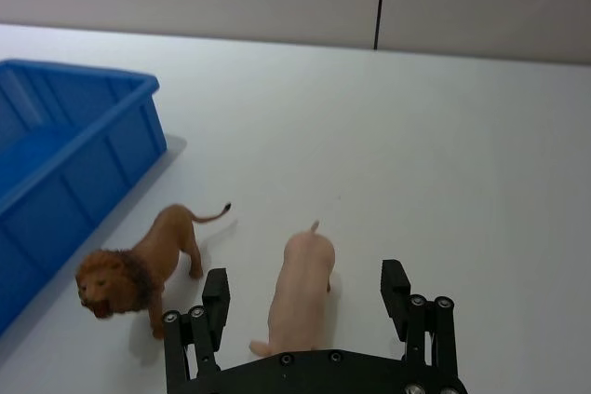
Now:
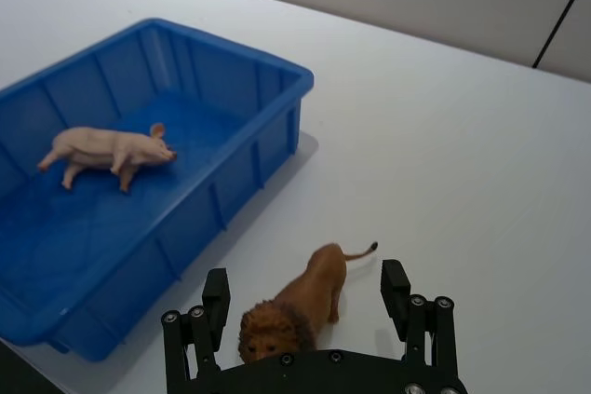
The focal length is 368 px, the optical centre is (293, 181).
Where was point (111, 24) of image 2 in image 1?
out of view
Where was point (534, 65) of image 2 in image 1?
[374, 47]
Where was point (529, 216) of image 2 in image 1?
[369, 159]
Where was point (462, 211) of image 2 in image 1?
[313, 168]
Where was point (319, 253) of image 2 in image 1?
[162, 213]
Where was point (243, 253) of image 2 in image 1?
[116, 244]
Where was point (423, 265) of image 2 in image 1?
[281, 216]
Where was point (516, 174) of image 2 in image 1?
[358, 130]
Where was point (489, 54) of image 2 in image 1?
[338, 46]
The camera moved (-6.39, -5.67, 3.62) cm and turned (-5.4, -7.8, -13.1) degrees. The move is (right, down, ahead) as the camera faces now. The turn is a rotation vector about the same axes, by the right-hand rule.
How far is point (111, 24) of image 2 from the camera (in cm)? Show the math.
Same point in image 1: out of view, so can't triangulate
Estimated depth ≈ 47.8 cm
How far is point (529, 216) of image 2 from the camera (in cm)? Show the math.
Same point in image 1: (369, 159)
Lens distortion: small
With the camera's turn undone = (369, 159) rotated by (5.4, 7.8, 13.1) degrees = (431, 147)
Disparity in x = 431 − 529 = -98 px
Pixels from centre = 431 − 293 = 138 px
Depth = (focal length × move right − pixels from centre × move ahead) / disparity = (368 × (-6.39) − 138 × 3.62) / (-98) = (-2351.52 − 499.56) / (-98) = -2851.08 / (-98) = 29.1 cm
